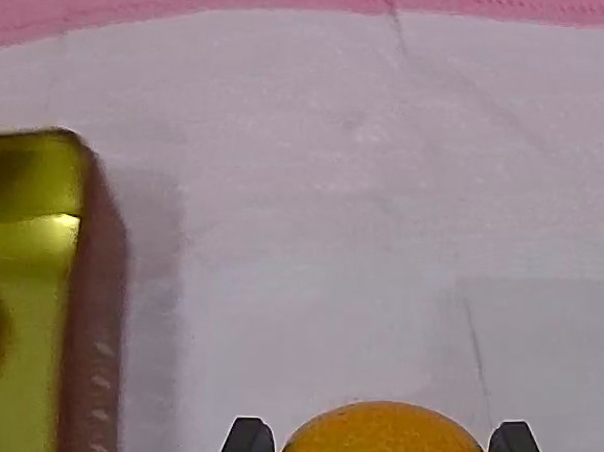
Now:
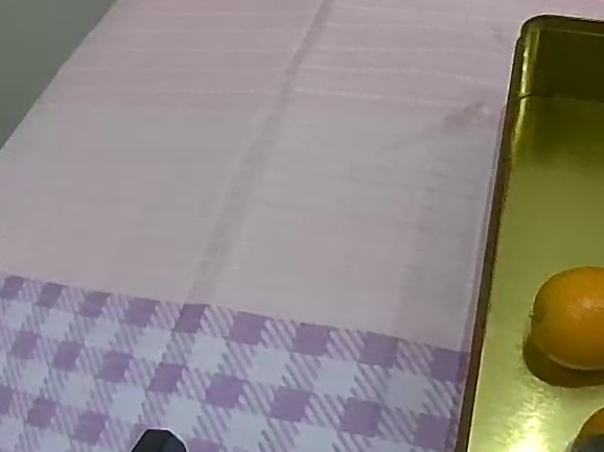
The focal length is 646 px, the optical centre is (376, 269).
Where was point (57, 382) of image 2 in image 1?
out of view
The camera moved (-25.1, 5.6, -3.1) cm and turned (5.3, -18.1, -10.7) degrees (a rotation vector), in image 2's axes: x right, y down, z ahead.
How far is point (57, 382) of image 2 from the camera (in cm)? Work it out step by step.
Same point in image 1: out of view, so can't triangulate
Depth ≈ 23.8 cm
